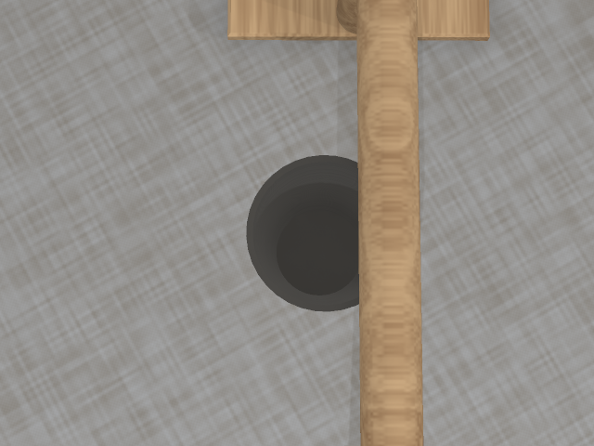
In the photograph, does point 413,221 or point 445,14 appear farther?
point 445,14

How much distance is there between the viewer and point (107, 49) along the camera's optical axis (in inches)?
31.31

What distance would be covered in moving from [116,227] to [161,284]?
0.04 m

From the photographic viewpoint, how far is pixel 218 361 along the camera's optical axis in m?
0.77

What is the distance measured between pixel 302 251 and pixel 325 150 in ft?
0.44

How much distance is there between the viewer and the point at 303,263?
0.67 m

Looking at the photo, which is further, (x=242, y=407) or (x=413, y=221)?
(x=242, y=407)

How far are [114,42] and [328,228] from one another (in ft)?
0.69

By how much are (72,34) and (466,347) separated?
1.004 ft

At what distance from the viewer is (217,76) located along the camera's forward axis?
2.606 ft

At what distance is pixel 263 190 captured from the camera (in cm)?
59.2

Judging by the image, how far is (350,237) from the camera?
2.205 ft

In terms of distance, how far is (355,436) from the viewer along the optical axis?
0.77 m

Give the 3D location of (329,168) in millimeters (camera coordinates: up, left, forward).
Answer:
(25, -15, 604)

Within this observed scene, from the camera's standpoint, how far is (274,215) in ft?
2.08

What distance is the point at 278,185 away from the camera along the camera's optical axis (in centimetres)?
60.3

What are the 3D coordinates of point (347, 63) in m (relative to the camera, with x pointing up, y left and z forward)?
(0.098, -0.031, 0.797)

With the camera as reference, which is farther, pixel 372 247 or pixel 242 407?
pixel 242 407

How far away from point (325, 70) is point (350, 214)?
0.16 m

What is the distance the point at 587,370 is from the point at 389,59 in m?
0.29

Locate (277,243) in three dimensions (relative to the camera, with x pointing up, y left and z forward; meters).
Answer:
(-0.011, 0.010, 0.670)
